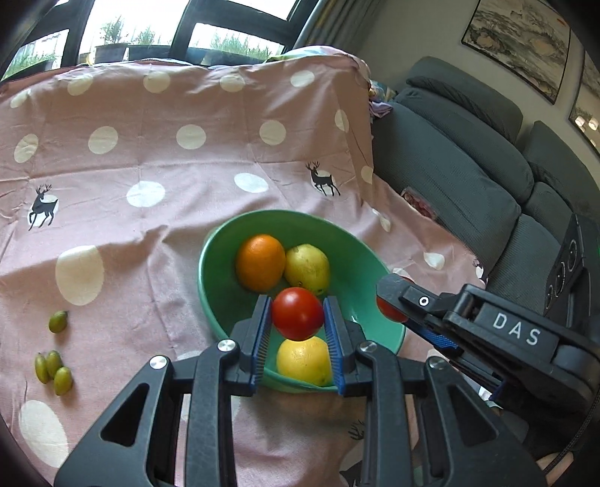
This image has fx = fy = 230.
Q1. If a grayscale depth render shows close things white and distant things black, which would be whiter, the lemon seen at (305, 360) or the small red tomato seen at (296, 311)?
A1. the small red tomato

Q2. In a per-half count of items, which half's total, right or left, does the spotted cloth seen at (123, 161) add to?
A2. left

